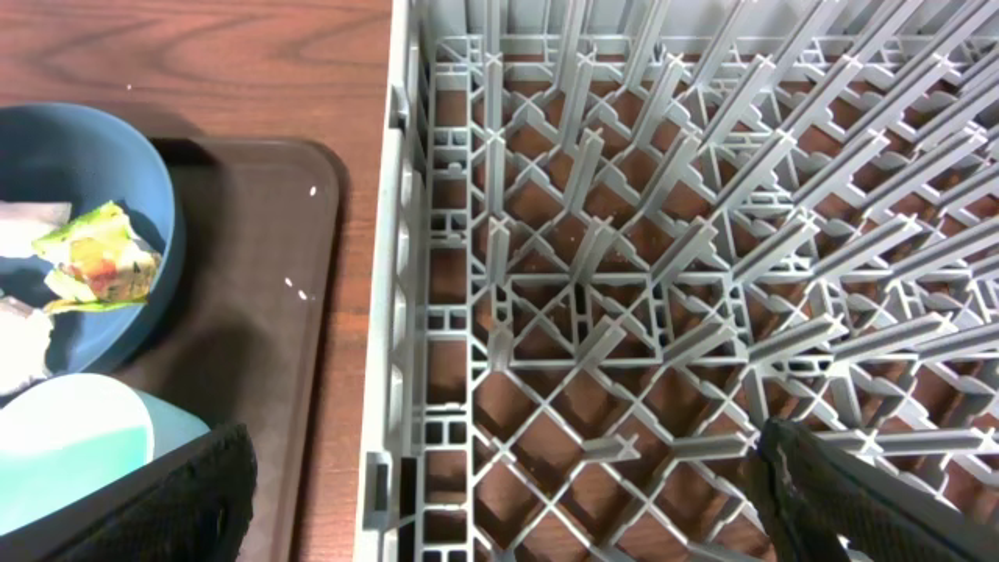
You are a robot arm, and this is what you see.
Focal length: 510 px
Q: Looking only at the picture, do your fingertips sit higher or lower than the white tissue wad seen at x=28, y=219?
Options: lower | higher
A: lower
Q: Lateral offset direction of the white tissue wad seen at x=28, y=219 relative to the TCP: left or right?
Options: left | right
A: left
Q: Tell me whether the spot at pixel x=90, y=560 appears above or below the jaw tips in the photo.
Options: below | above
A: below
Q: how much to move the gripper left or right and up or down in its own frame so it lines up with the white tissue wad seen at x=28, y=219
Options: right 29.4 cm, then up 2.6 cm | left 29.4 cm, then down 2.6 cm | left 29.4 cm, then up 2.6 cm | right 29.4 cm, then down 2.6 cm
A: left 29.4 cm, then down 2.6 cm
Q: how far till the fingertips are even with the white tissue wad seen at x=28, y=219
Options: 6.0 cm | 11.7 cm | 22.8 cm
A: 22.8 cm
